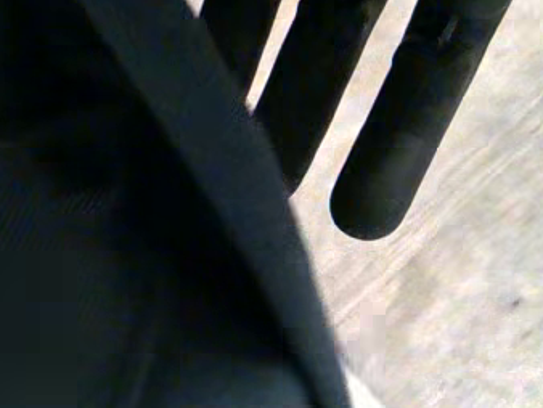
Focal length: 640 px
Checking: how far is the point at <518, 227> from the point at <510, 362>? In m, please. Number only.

0.117

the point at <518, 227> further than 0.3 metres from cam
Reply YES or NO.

YES

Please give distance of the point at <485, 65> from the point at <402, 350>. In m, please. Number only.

0.278

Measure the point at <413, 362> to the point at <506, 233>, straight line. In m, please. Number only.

0.141

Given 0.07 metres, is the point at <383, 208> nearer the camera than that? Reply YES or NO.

NO

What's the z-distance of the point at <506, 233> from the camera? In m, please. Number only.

0.594

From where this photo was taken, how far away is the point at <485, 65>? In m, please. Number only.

0.631

